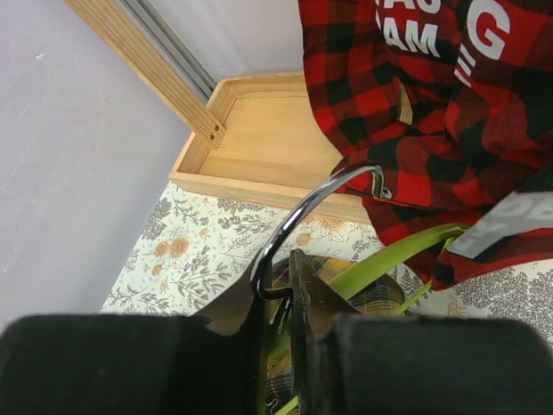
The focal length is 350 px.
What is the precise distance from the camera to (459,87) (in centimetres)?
26.3

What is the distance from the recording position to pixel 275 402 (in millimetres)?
331

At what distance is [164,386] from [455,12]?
32.9 centimetres

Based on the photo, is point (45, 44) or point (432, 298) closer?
point (432, 298)

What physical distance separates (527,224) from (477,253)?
29mm

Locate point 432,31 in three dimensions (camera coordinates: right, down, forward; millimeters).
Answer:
(143, -161, 317)

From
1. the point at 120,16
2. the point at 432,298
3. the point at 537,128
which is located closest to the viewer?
the point at 537,128

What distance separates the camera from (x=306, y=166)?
1.809 feet

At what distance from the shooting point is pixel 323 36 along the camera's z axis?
1.510ft

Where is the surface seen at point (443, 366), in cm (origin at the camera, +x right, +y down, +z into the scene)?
(1.5, 1.4, 3.1)

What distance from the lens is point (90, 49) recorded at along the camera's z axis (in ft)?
1.96

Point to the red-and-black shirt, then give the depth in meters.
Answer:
[422,103], 0.463 meters

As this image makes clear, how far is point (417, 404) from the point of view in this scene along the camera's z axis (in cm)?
2.9

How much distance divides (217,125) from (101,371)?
26.26 inches

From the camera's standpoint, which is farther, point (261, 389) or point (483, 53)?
point (483, 53)

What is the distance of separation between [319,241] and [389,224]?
141 millimetres

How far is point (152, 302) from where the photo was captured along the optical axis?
573 mm

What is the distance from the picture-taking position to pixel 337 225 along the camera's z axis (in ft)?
1.59
